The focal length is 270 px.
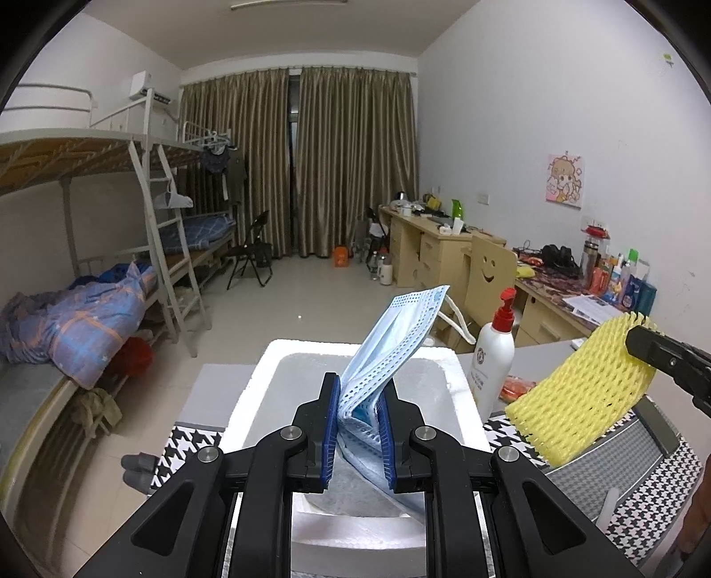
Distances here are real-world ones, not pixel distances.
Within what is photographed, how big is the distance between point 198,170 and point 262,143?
38.23 inches

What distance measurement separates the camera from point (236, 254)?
111.71 inches

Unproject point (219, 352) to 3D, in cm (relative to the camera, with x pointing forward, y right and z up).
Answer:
(167.5, -94.0, -29.3)

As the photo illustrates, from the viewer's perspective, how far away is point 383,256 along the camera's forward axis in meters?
2.916

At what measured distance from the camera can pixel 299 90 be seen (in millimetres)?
2679

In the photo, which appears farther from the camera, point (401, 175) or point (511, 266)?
point (401, 175)

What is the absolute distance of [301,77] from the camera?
258.6 centimetres

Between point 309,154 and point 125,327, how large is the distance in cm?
307.6

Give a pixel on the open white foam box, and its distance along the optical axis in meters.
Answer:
[276,382], 0.210 meters

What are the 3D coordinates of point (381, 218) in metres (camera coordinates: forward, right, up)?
(3.354, 0.295, 1.160)

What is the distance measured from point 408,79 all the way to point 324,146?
62.97 inches

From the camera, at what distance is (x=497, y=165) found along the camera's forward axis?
172.3 cm

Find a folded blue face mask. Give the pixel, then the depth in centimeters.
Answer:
(395, 329), 13.8 centimeters

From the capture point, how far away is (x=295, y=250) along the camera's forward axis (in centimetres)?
379.7

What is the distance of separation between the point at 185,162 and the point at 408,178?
9.460 feet

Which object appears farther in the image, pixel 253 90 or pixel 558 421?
pixel 253 90

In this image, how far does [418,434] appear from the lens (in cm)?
7.7

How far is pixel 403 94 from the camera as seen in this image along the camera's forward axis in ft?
9.417

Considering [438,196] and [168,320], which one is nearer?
[168,320]
